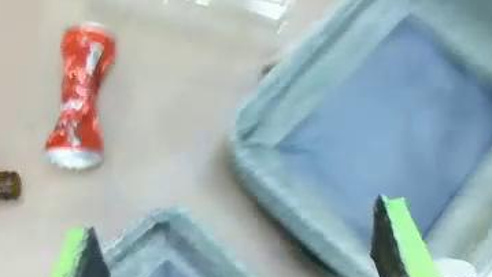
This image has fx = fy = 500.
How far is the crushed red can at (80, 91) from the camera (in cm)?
44.8
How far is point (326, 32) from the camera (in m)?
0.422
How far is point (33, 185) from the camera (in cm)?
43.6
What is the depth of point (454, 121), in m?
0.465
